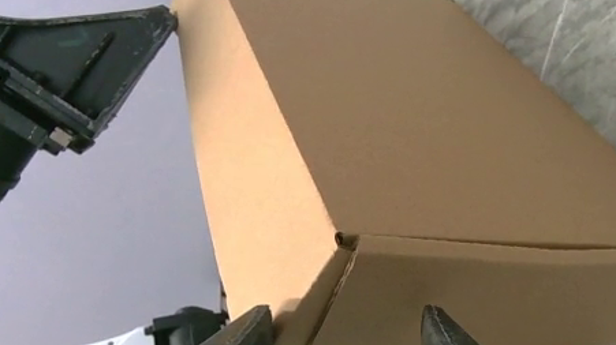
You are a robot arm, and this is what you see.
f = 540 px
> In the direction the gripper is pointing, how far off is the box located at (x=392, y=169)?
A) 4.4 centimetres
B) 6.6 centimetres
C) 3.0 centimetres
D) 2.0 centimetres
A
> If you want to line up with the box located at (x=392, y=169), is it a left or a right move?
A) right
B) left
A
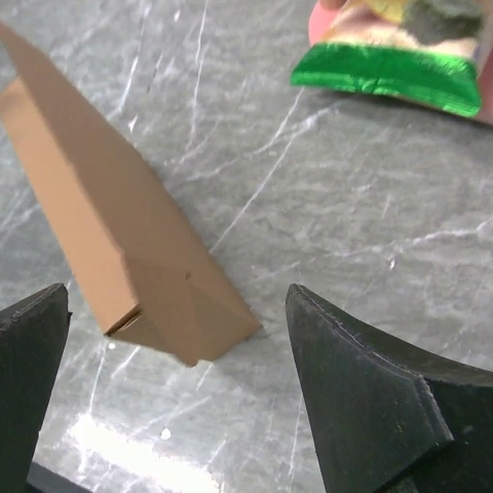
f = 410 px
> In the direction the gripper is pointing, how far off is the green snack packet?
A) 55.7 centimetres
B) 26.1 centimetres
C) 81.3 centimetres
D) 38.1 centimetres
B
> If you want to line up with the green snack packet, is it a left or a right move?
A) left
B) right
B
